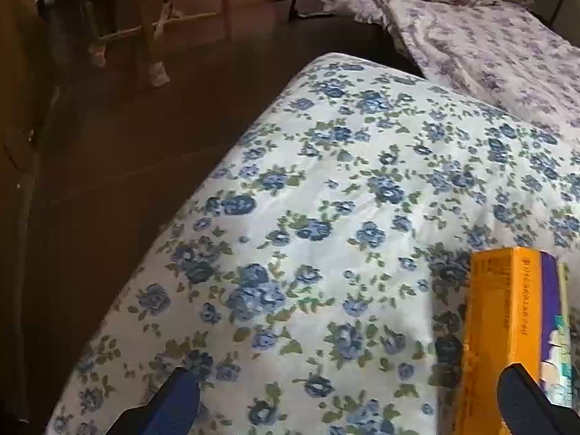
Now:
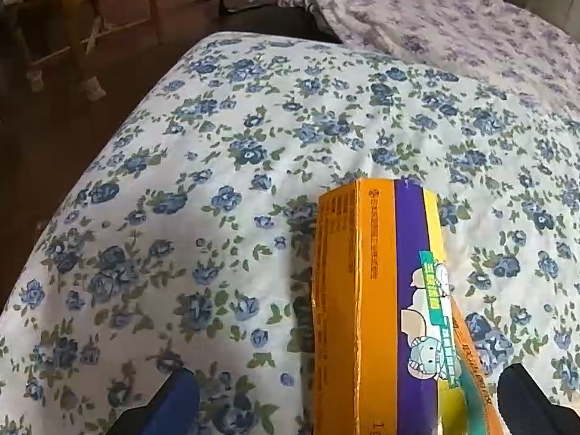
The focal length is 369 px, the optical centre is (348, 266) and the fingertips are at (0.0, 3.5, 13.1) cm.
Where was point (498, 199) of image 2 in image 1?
out of view
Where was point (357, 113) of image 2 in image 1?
[478, 166]
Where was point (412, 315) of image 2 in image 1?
[549, 367]
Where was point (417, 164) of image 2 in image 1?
[529, 224]
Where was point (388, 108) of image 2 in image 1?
[503, 165]
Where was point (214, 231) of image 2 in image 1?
[361, 265]
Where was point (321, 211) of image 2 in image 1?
[470, 265]
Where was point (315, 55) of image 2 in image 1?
[437, 99]
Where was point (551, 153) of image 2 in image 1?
out of view
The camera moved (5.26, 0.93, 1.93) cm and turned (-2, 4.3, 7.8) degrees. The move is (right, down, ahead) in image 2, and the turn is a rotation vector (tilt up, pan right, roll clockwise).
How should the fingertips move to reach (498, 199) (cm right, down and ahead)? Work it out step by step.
In image 1: out of view, so can't triangulate
Estimated depth ≈ 18.9 cm
Right of the camera ≈ 8.2 cm
Down from the camera ≈ -3.7 cm
From the fingertips = (right, down, depth) - fingertips = (8.2, -3.7, 18.9) - (0.0, 3.5, 13.1) = (8.2, -7.2, 5.8) cm
Is that point where the fingertips would close? no
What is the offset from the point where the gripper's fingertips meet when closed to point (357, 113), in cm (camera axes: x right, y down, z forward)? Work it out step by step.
In image 1: (478, 166)
Lens distortion: too large to triangulate
Estimated depth ≈ 20.8 cm
Right of the camera ≈ 0.5 cm
Down from the camera ≈ -9.2 cm
From the fingertips = (right, down, depth) - fingertips = (0.5, -9.2, 20.8) - (0.0, 3.5, 13.1) = (0.5, -12.7, 7.7) cm
Is that point where the fingertips would close? no
